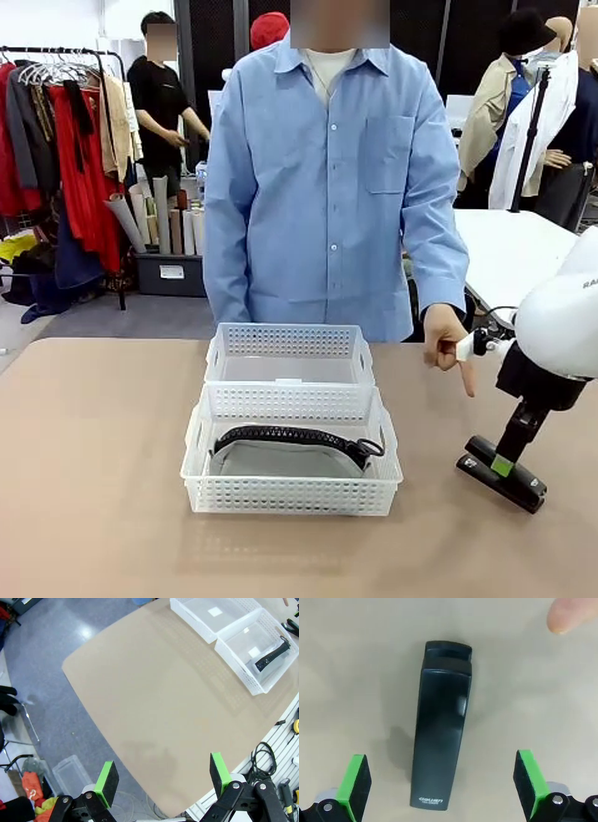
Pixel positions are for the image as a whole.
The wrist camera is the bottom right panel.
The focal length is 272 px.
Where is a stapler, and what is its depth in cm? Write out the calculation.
Pixel: (442, 721)
Opposite edges: (416, 721), (462, 729)
Apparent size = sqrt((462 - 416)^2 + (729 - 721)^2) = 47 px
Real size ≈ 2.7 cm
Depth = focal length * real size / apparent size = 272 * 2.7 / 47 = 15.6 cm
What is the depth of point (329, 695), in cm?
20.2
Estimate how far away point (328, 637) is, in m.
0.192
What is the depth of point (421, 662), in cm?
19.4
